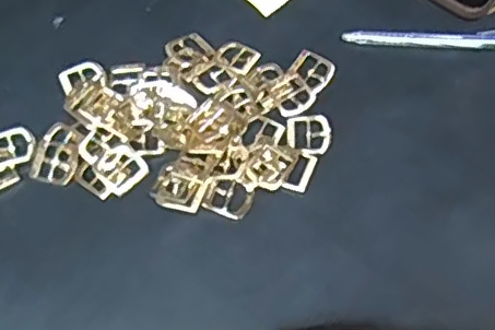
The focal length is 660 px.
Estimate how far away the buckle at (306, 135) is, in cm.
41.3
